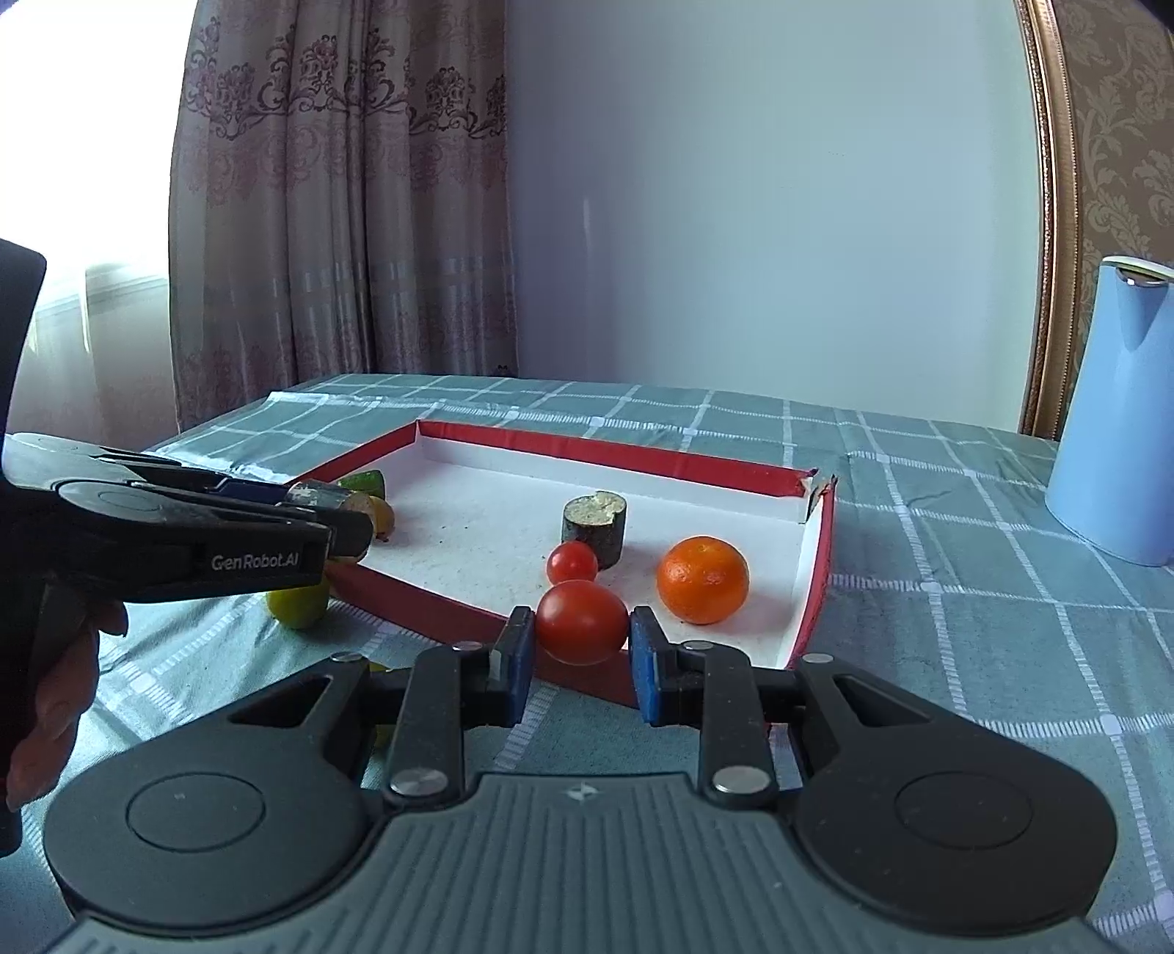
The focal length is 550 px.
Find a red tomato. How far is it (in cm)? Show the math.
Pixel: (580, 624)
Edge pixels: (581, 580), (581, 665)
Size in pixels = 665 − 580 = 85 px
Real size ≈ 2.3 cm
Distance = focal length × real size ÷ size in pixels = 550 × 2.3 ÷ 85 = 14.9 cm
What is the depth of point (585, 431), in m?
0.51
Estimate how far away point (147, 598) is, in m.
0.10
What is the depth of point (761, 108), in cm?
88.6
